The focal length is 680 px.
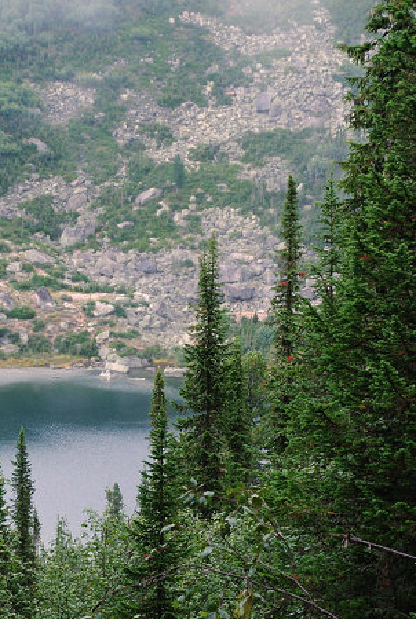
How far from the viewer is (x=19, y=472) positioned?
44.6 m

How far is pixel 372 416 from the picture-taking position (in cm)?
854

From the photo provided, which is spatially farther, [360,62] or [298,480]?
[360,62]

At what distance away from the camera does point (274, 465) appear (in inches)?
586

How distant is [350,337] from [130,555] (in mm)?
7676

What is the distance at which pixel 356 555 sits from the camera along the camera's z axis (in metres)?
8.75

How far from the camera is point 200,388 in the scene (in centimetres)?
2500

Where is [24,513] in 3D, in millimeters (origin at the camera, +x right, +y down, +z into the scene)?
(-11792, 13056, 43380)

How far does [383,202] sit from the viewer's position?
29.4 ft

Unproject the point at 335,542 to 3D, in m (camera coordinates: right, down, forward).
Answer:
(1.55, 2.86, 8.61)

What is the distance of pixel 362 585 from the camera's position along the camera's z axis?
875 cm

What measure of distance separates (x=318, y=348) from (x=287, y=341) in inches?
570

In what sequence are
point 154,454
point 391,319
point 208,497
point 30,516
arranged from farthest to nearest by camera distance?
point 30,516 > point 154,454 > point 391,319 > point 208,497

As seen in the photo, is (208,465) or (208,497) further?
(208,465)

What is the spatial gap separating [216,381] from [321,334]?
15.5 meters

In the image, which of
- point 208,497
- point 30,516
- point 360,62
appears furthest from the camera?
point 30,516

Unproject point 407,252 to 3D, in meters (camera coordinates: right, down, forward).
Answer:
(2.35, -0.69, 8.20)

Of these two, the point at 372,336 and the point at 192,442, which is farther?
the point at 192,442

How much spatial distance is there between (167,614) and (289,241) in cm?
1751

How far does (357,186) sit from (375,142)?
1.39 metres

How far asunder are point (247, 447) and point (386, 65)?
2077 cm

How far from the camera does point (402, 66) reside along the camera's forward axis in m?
9.01

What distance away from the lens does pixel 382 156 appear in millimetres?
10630
